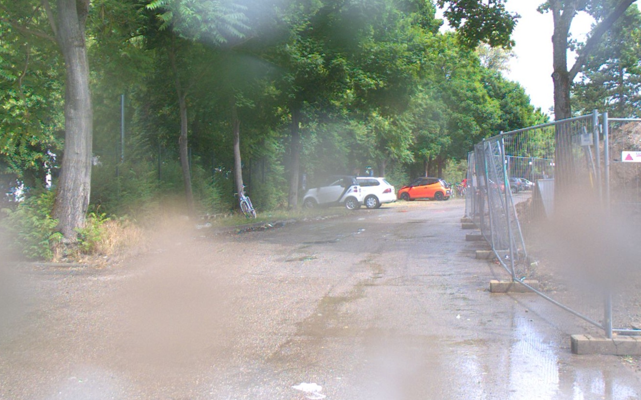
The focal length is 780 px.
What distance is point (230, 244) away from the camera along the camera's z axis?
17.1m

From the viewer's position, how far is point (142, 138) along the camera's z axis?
23172 mm

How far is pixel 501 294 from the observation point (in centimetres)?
1017

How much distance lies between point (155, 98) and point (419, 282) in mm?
11269

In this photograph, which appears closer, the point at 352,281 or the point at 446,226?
the point at 352,281

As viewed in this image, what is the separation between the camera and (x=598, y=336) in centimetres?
675

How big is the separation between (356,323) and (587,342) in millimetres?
2453

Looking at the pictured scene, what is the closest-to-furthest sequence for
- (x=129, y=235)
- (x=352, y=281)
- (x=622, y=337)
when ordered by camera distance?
1. (x=622, y=337)
2. (x=352, y=281)
3. (x=129, y=235)

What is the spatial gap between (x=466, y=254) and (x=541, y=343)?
7.23 metres

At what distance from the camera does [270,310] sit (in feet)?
29.9

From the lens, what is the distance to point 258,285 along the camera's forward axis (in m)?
11.0

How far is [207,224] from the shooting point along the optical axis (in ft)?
67.4

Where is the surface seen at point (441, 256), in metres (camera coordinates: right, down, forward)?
(2.15, 0.96, 13.94)

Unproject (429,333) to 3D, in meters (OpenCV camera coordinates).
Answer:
(1.08, 1.26, 7.77)

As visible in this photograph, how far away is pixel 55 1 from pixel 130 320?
781 cm

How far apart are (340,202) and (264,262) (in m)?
21.6

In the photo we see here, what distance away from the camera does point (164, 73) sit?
19581 mm

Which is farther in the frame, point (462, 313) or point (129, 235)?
point (129, 235)

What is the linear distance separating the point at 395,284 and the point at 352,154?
113 feet

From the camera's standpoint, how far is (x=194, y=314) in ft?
29.3

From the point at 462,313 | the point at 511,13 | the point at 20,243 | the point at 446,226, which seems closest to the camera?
the point at 462,313

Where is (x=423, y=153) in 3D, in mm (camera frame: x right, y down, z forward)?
(7936, -3435, 60332)

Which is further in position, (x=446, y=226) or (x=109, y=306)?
(x=446, y=226)
